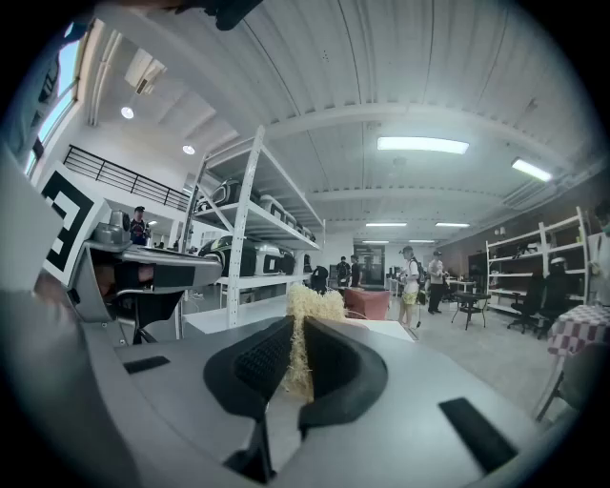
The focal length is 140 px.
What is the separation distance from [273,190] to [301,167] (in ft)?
4.771

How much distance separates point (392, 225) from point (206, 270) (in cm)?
455.2

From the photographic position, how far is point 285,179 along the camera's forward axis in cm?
114.7

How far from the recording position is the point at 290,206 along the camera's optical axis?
5.807ft

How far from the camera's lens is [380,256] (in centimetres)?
517.6

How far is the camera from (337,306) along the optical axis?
12.9 cm

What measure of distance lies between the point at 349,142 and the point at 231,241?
2.115m

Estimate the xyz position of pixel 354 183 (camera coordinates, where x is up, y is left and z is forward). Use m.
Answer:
(1.360, -1.114, 2.811)

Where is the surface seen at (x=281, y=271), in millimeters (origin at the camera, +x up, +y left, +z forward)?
(-219, 184, 1315)

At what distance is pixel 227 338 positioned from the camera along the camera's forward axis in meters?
0.068

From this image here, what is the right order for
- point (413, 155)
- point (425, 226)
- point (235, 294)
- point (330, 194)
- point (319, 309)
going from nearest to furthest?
point (319, 309) < point (235, 294) < point (413, 155) < point (330, 194) < point (425, 226)

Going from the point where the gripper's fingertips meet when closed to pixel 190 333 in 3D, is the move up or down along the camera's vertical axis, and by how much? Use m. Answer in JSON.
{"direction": "down", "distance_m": 0.566}

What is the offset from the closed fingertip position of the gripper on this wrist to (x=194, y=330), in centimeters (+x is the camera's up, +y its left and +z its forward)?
(-50.9, 71.7, 66.0)

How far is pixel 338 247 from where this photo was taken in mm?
5559

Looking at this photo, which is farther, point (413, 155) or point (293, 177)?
point (293, 177)

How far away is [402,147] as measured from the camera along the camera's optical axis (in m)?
1.276

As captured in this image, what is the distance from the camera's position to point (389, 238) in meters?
5.051

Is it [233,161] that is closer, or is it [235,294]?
[235,294]

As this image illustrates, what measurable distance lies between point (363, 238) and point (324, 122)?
15.373ft

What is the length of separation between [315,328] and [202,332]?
1.017 meters

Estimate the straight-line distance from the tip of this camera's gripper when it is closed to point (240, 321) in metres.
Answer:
1.174

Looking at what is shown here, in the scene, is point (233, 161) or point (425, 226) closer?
point (233, 161)

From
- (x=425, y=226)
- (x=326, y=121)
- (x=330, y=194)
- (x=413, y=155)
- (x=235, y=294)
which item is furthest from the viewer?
(x=425, y=226)

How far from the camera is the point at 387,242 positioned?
5.156m

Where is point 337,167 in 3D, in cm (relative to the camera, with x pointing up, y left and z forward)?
(145.6, -65.8, 237.5)

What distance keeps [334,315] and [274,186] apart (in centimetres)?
137.3

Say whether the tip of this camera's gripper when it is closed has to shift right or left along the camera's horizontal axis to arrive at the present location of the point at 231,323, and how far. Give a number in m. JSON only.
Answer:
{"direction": "left", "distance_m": 0.337}
